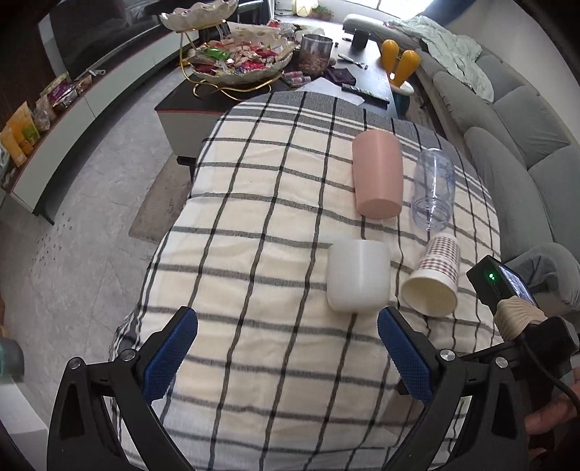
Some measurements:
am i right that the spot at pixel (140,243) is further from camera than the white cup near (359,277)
Yes
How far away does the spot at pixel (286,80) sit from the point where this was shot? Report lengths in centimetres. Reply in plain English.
Depth: 52.6 cm.
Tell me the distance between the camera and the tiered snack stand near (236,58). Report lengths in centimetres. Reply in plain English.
42.3 cm from the camera.
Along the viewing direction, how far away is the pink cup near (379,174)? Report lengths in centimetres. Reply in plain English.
That's 24.3 cm.
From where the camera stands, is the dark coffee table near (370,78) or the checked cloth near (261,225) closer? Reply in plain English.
The nearer one is the checked cloth.
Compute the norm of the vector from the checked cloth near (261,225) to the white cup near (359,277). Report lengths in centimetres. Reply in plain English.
They're about 13.1 cm apart.
